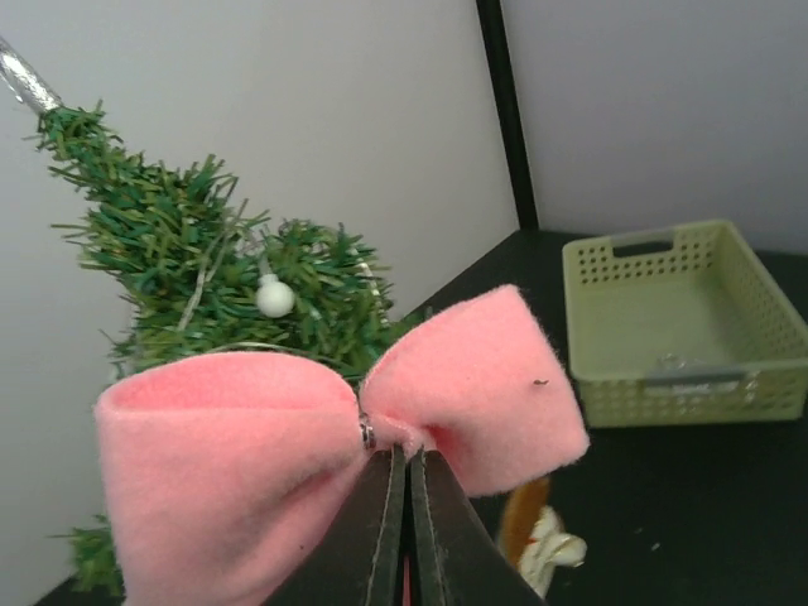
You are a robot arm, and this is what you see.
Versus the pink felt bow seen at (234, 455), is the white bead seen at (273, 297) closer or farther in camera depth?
farther
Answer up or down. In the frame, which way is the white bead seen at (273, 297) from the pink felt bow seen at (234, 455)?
up
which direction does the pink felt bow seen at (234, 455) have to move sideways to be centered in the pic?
right
